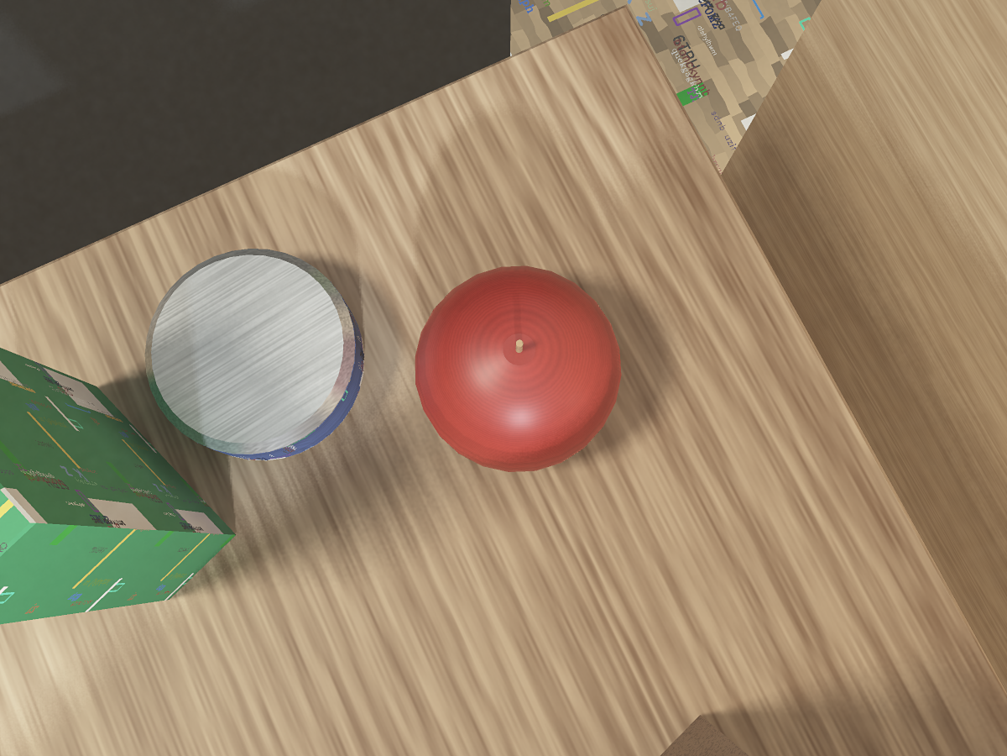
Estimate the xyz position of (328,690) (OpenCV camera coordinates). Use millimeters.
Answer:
(-72, 128, 393)

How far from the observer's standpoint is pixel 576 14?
1.25 m

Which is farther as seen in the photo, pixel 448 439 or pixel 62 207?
pixel 62 207

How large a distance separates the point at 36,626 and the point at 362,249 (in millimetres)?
209

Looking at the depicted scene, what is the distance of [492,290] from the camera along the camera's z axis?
35.3cm

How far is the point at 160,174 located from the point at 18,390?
1.348ft

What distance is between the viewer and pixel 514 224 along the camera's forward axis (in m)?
0.43

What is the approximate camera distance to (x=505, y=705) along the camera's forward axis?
15.45 inches

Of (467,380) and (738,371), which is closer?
(467,380)

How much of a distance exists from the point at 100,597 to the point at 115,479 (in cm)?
4.0

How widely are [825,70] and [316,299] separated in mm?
397

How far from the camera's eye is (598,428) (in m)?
0.37

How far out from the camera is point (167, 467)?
0.40 meters

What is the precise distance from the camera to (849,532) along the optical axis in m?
0.41

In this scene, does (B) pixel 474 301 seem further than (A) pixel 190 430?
No

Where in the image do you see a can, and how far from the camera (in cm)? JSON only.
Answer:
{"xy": [254, 354], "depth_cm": 38.3}

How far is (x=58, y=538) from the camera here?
0.25m

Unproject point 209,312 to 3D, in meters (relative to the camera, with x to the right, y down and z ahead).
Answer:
(-0.119, -0.027, 0.386)
